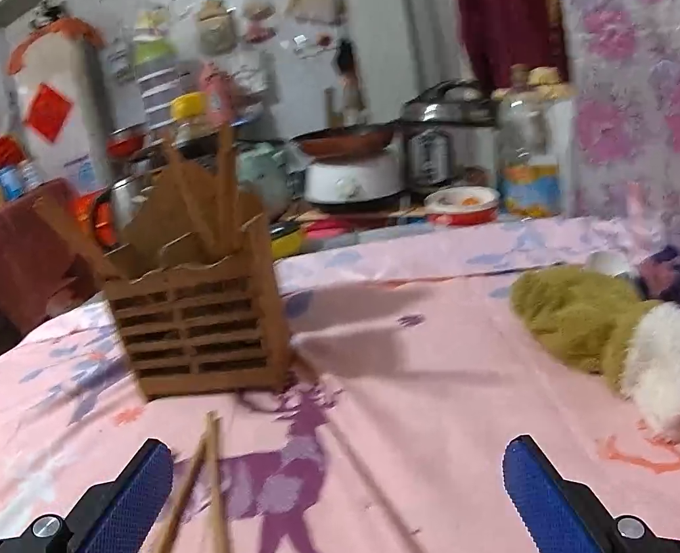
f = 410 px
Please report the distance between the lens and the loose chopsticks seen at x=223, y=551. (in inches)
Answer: Approximately 6.8 in
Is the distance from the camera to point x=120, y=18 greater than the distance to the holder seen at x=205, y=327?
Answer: Yes
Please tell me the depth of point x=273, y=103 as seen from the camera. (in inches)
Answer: Approximately 90.4 in
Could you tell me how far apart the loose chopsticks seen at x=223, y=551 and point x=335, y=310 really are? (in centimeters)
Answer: Approximately 29.5 cm
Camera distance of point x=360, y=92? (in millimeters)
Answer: Approximately 2172 mm
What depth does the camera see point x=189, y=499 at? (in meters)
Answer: Approximately 0.213 m
